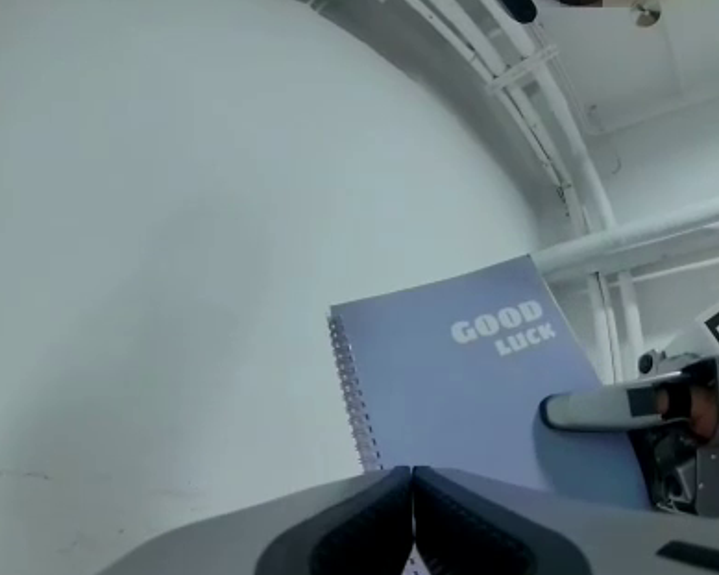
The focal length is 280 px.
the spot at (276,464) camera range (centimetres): 39.5
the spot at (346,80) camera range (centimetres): 80.9
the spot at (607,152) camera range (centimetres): 133.3
